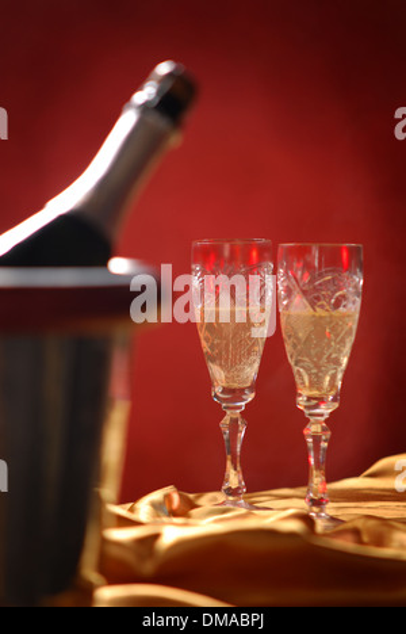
Looking at this picture, how long is the champagne flute at (318,342)? (Unit: cm) Number only. 19.4
How far does the glass foot base at (242,505) lie from the point of view of this shot? (Unit: cm) Number only. 83.5
Camera distance of the glass rim at (322,244)? (Unit: cm) Number only. 79.3
If you measured the glass rim at (322,244) with a tape, what would you get along its longest side? (Unit: cm) Number only. 5.9
